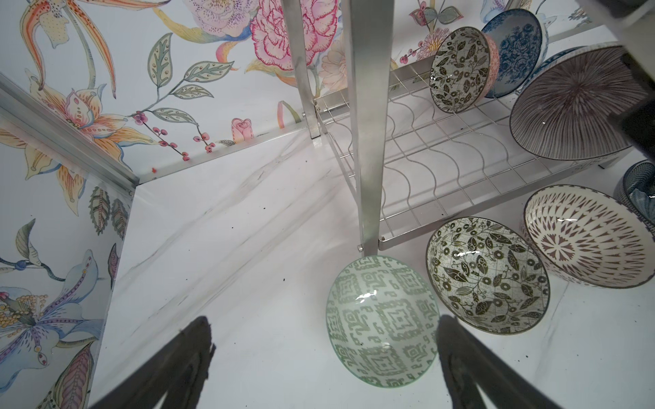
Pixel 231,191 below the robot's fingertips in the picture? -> no
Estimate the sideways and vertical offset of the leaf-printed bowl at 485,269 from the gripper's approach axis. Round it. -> right 21 centimeters and down 12 centimeters
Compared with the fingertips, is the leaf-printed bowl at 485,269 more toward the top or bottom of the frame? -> top
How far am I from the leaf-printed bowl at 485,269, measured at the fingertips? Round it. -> 29 centimeters
